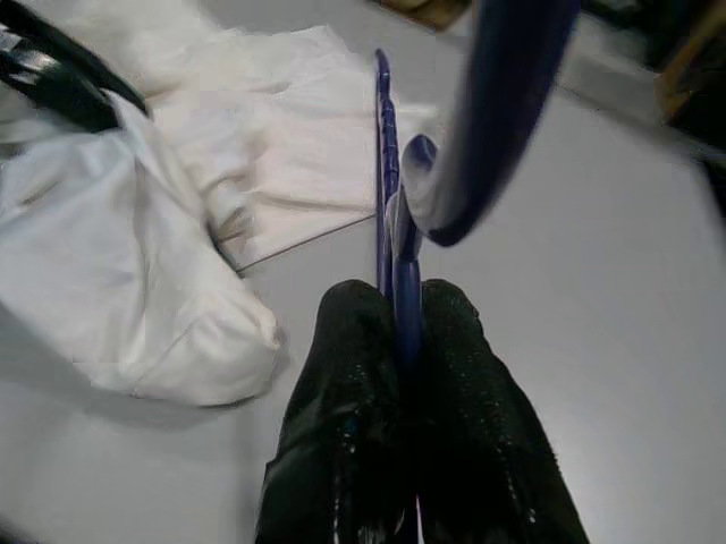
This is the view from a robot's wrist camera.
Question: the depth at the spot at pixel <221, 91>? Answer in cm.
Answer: ~36.7 centimeters

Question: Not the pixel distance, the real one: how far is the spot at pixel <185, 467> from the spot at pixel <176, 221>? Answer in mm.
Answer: ~104 millimeters

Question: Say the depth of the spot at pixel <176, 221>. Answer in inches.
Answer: ~8.0 inches

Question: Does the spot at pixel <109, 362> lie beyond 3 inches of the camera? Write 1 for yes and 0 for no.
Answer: 1

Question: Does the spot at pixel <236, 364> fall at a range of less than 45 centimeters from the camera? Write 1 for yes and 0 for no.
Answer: 1

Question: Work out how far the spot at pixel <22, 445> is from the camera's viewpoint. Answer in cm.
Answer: ~17.6 centimeters

